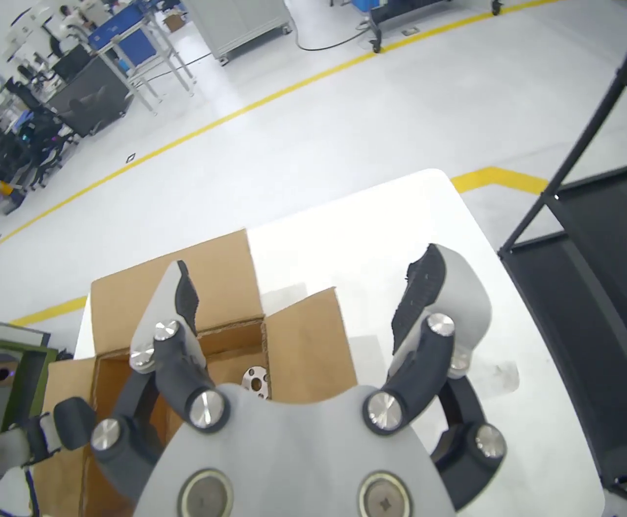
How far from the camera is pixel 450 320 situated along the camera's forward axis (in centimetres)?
7.3

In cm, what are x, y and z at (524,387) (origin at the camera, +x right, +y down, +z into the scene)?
(31.3, 19.0, 29.8)

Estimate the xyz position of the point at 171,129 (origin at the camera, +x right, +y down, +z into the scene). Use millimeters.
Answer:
(-1470, -1359, 2514)

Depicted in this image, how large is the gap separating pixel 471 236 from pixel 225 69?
3.534 m

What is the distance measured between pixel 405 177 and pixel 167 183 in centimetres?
213.9

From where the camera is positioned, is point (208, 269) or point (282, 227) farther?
point (282, 227)

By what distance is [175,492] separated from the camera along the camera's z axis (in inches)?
1.77

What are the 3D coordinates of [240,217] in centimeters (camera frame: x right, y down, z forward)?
(-41.6, -22.6, 151.7)

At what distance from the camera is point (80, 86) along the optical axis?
276.8 centimetres

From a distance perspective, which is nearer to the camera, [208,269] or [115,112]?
[208,269]

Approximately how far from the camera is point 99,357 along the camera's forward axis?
351 mm

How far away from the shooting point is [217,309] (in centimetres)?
30.4

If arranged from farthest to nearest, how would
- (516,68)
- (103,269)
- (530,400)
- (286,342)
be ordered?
(103,269)
(516,68)
(530,400)
(286,342)

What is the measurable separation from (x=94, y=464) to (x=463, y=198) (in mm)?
1426

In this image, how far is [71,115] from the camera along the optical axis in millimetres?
3016

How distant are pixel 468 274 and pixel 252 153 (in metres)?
1.949

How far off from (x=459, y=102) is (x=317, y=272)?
158.1 cm

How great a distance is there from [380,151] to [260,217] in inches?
32.94

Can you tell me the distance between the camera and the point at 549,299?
2.473 ft

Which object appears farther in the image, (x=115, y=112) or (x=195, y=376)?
(x=115, y=112)

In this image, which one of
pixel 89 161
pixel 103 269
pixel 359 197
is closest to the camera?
pixel 359 197

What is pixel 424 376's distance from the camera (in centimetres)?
6.1

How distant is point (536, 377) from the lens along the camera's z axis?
29.8 centimetres
